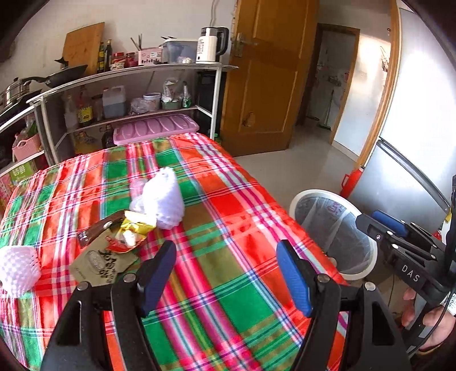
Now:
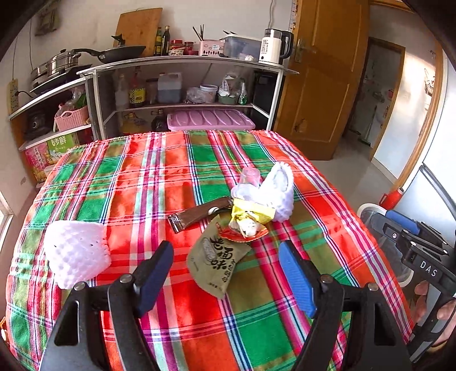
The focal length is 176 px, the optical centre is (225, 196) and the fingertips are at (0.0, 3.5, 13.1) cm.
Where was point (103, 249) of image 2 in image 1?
[31, 265]
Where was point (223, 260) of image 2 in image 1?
[107, 270]
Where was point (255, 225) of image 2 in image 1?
[133, 236]
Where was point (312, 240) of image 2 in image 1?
[207, 244]
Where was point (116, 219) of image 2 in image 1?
[46, 241]
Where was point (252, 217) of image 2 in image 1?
[132, 228]
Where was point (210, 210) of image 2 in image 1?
[105, 225]
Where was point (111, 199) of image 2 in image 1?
[44, 224]
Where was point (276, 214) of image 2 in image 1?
[159, 222]
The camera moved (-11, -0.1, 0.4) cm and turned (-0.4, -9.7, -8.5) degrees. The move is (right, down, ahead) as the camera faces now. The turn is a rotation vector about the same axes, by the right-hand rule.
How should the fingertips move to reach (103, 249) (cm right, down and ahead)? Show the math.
In image 1: (31, 265)
Lens distortion: too large to triangulate
Depth ≈ 12.9 cm
Right of the camera ≈ -11.4 cm
Down from the camera ≈ 5.0 cm
From the fingertips = (right, down, depth) - fingertips = (-11.4, 5.0, 12.9) - (0.0, 3.5, 13.1) = (-11.4, 1.5, -0.2) cm
Would closing now pinch that exact spot? no
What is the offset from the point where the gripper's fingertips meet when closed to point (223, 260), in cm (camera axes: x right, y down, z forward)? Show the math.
In image 1: (107, 270)
Lens distortion: too large to triangulate
Depth ≈ 16.5 cm
Right of the camera ≈ -0.2 cm
Down from the camera ≈ 6.3 cm
From the fingertips = (right, down, depth) - fingertips = (-0.2, 6.3, 16.5) - (0.0, 3.5, 13.1) = (-0.2, 2.8, 3.4) cm
Would closing now pinch that exact spot? no
